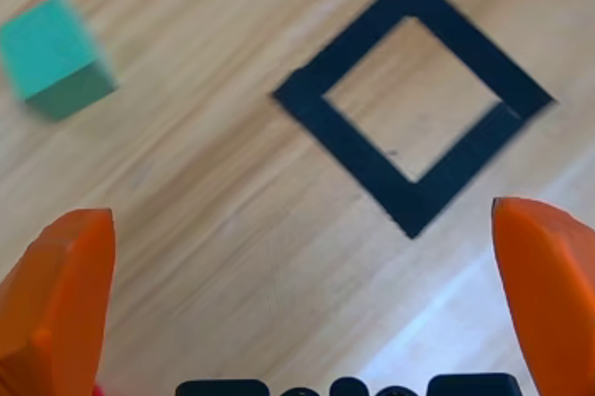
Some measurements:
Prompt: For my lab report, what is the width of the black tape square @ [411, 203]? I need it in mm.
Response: I'd put it at 98 millimetres.

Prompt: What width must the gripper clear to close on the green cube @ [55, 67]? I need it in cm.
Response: I'd estimate 4.3 centimetres.

